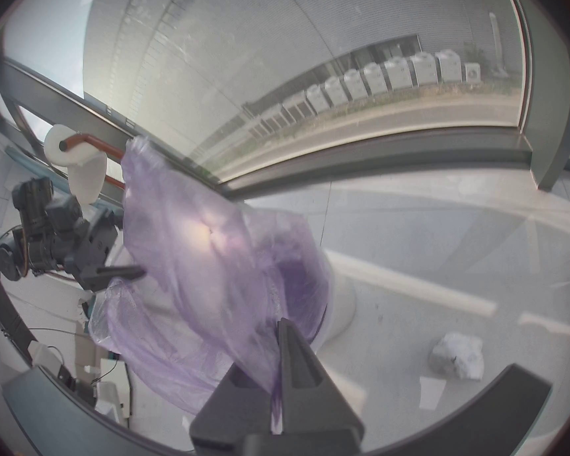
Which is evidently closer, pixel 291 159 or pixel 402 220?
pixel 402 220

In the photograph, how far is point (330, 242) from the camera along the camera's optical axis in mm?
480

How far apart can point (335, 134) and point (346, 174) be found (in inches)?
5.20

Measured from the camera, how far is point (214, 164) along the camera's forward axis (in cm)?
80.9

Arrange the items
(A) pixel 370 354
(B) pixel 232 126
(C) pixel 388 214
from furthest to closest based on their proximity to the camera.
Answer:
(B) pixel 232 126 > (C) pixel 388 214 > (A) pixel 370 354

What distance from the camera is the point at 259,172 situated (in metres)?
0.755

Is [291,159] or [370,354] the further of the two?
[291,159]

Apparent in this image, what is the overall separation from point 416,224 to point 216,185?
3.232 feet

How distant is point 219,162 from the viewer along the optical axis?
781mm

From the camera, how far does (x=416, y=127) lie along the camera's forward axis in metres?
0.366

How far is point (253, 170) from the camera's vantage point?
78.7 cm

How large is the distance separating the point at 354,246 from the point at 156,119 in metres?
0.882

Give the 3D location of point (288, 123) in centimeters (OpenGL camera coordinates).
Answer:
(1.4, 33.3, -50.2)

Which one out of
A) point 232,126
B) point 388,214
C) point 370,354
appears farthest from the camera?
point 232,126

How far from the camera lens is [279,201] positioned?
0.672m

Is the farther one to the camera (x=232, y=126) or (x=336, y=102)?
(x=232, y=126)

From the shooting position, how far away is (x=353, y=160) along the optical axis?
18.91 inches

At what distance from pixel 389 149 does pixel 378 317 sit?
0.434 meters

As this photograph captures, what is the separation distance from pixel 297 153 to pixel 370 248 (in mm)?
427

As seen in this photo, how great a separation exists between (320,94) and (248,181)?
497 millimetres

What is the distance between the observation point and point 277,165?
2.267 ft

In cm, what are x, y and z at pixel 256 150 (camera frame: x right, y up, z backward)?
(-11.2, 31.5, -66.1)

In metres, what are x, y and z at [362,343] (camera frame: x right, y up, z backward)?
(0.179, -0.259, -0.326)
